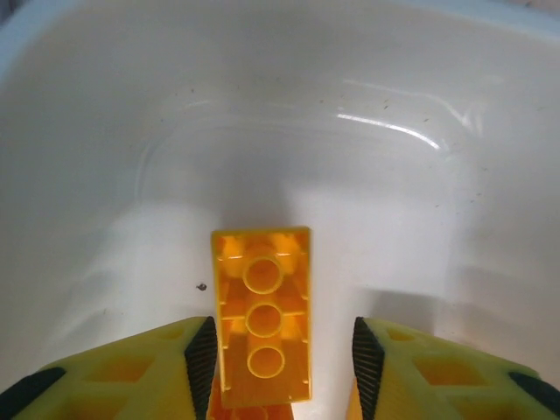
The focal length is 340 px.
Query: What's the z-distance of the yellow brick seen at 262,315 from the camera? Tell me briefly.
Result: In camera coordinates, the yellow brick seen at 262,315 has a depth of 11.1 cm.
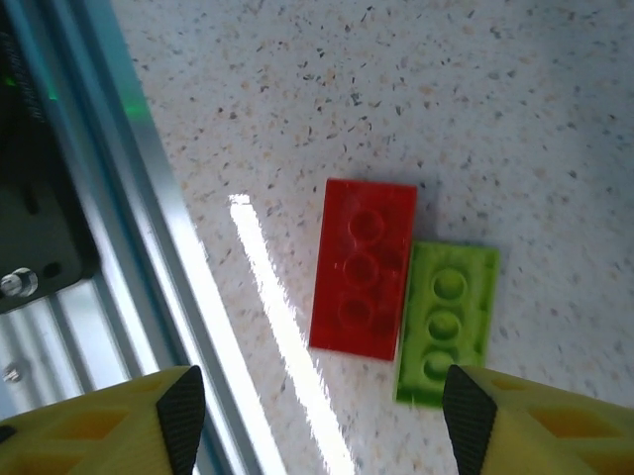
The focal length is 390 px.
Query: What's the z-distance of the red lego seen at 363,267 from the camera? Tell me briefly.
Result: In camera coordinates, the red lego seen at 363,267 has a depth of 14.0 cm.
